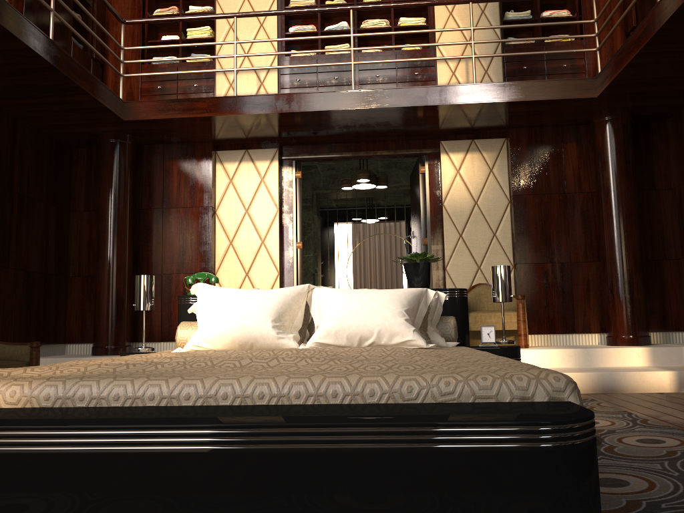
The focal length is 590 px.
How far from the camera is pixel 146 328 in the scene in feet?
17.5

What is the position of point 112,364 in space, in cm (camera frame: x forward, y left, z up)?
(149, 58, -27)

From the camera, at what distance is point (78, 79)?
417 cm

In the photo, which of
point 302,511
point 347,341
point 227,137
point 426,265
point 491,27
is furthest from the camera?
point 227,137

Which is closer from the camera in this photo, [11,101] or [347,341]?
[347,341]

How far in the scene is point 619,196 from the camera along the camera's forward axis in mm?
4773

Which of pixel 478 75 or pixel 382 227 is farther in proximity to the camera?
pixel 382 227

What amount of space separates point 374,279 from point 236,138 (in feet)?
8.70

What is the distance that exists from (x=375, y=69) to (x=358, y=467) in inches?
203

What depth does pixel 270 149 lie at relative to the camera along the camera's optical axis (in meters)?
5.53

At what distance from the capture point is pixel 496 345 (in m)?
2.78

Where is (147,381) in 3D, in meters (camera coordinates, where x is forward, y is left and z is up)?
(1.22, 0.40, -0.26)

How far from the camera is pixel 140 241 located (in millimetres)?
5431

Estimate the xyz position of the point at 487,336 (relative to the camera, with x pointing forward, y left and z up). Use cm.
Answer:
(280, -69, -38)

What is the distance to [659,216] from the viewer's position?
5.09 m

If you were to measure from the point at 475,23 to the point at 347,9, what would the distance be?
1.37m

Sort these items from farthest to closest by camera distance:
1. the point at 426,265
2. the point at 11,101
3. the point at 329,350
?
1. the point at 11,101
2. the point at 426,265
3. the point at 329,350

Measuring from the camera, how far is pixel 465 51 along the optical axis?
550cm

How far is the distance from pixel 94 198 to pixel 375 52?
2978 millimetres

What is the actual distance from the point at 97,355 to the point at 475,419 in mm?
4645

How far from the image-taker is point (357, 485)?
2.96 feet

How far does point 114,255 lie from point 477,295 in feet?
10.2

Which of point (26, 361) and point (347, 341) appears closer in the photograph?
point (347, 341)
